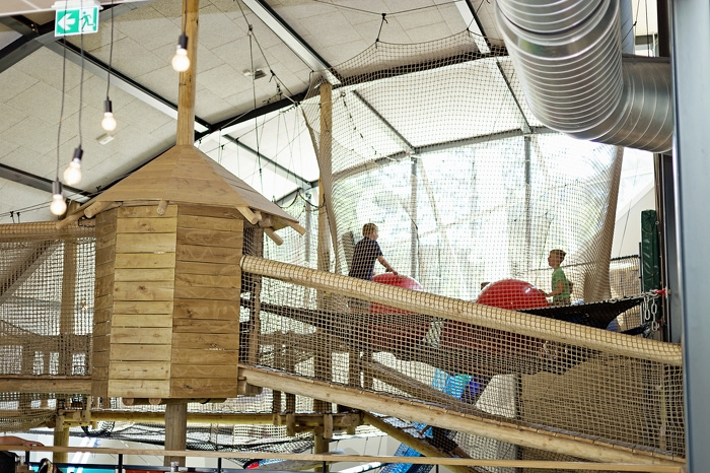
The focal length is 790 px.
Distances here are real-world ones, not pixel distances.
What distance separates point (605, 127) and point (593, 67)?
2.51 ft

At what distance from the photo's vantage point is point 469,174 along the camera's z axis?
7.12 meters

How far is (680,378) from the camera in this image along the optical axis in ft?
14.6

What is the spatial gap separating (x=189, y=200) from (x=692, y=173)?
3017 millimetres

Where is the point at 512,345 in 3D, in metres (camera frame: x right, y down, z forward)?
(0.98, 0.68, 4.93)

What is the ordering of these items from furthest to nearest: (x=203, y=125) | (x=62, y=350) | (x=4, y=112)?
(x=203, y=125) → (x=4, y=112) → (x=62, y=350)

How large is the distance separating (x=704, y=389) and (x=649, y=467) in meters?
0.66

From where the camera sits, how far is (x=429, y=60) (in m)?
8.58

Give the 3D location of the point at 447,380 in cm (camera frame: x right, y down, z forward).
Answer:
(64, 99, 547)

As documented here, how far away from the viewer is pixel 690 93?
353cm

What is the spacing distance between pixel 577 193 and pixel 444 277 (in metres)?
1.71

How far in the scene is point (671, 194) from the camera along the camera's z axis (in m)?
5.06

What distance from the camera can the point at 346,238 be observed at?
730cm

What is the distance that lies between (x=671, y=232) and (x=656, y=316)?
555mm

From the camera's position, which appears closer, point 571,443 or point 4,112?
point 571,443

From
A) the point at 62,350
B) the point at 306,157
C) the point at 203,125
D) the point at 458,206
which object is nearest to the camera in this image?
the point at 62,350

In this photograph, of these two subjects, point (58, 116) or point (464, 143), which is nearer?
point (464, 143)

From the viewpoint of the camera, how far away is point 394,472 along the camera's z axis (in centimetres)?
786

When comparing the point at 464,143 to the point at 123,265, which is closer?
the point at 123,265

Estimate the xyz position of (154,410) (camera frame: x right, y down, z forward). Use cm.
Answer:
(-222, 193, 879)

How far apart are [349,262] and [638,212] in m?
6.84

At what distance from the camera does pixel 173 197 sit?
16.7 feet

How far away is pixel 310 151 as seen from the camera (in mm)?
13219
